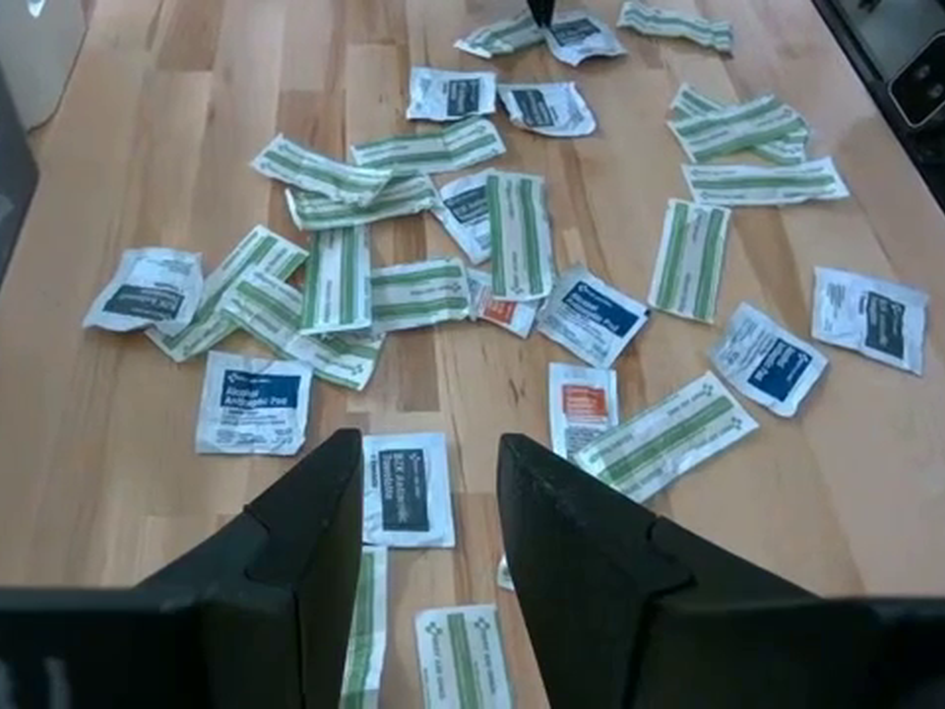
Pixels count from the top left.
**If you widened the canvas to add room next to the green-and-white bandage strip at (333, 312) on the side away from the white packet at (766, 361), which edge would you extend, right or left? Format: JSON**
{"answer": "left"}

**If the green-and-white bandage strip at (333, 312) were shoved straight away from the white packet at (766, 361), which way would it slide in the camera's view, left or right? Format: JSON**
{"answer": "left"}

